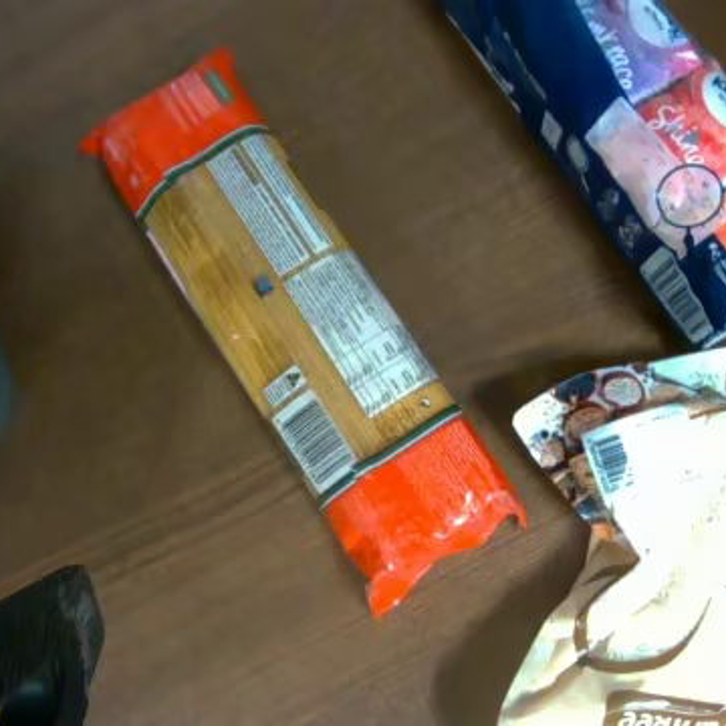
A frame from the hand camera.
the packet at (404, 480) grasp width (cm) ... 8.2
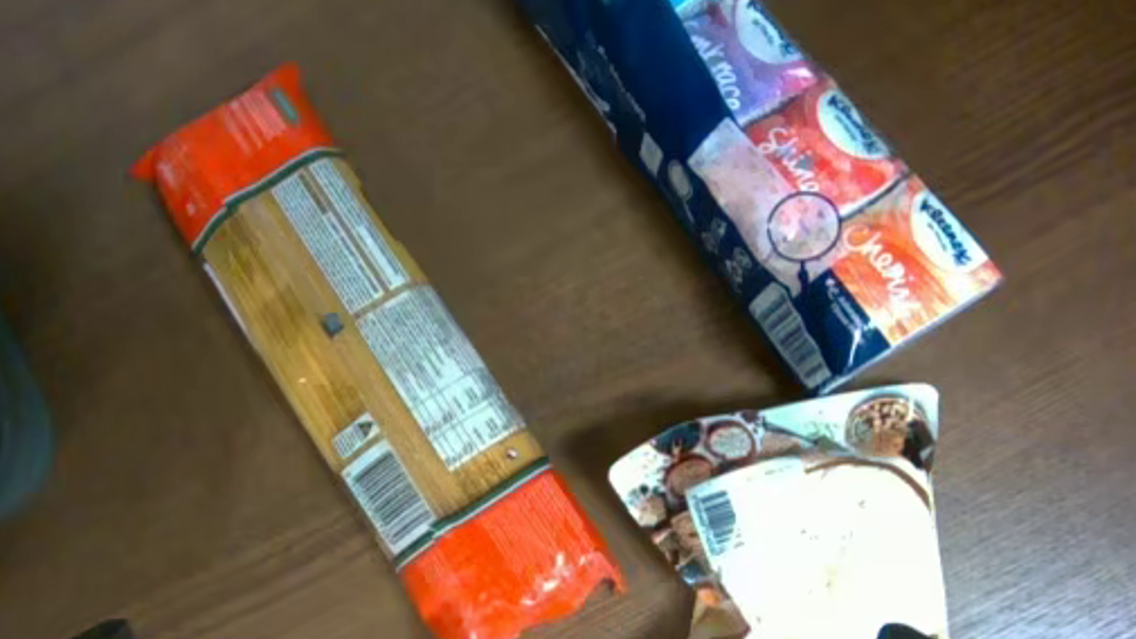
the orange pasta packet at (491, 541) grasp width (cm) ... 8.2
